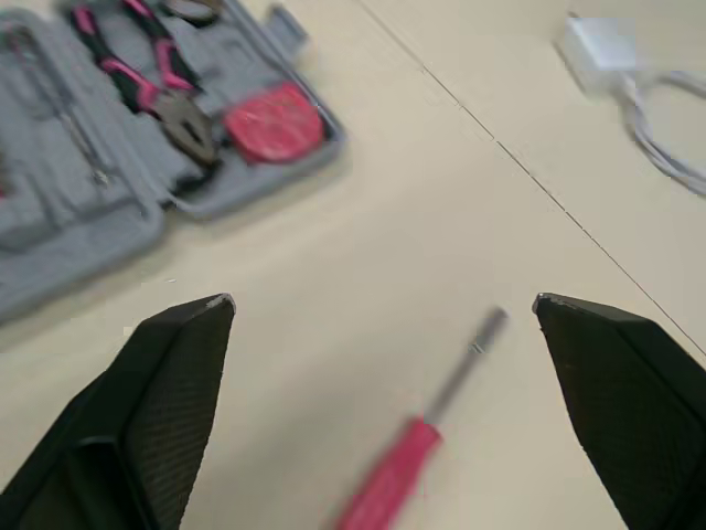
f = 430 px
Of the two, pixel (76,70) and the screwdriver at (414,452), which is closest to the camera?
The screwdriver at (414,452)
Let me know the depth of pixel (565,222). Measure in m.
0.310 metres
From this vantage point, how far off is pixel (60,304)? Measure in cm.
21.9 centimetres
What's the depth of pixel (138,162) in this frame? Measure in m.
0.248 metres
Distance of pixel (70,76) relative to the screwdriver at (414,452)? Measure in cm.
29.7 centimetres
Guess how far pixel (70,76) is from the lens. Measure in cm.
26.4 centimetres
